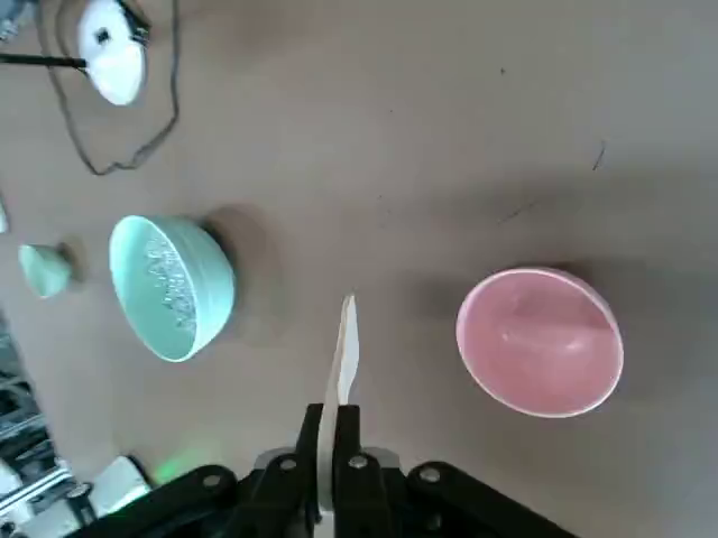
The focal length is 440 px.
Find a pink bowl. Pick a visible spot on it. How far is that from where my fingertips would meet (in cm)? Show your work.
Where the fingertips would meet: at (336, 423), depth ≈ 15.6 cm
Pink bowl: at (539, 342), depth ≈ 36.4 cm
Ahead = object depth − fingertip depth = 36.4 − 15.6 = 20.8 cm
Right of the fingertips ≈ 15.9 cm
Down from the fingertips ≈ 0.6 cm
Total distance = √(ahead² + right² + down²) = √(20.8² + 15.9² + 0.6²) = 26.2 cm
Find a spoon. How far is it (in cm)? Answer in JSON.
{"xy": [339, 387], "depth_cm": 16.3}
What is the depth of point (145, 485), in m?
1.014
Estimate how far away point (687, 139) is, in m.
0.282
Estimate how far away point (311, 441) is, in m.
0.124
